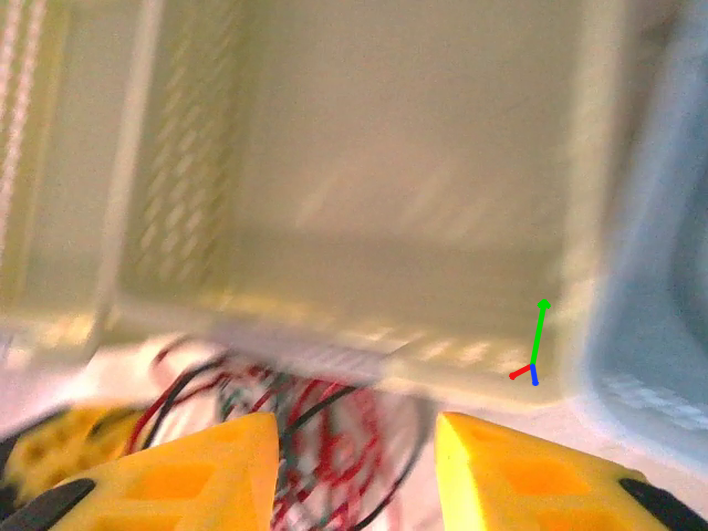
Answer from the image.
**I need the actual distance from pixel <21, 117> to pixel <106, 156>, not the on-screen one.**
about 3.5 in

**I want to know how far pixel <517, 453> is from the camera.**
about 2.8 in

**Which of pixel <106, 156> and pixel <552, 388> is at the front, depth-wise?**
pixel <552, 388>

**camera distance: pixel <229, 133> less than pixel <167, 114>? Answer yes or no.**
no

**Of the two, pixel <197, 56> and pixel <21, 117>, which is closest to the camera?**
pixel <197, 56>

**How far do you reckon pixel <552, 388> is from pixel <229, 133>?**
about 9.1 in

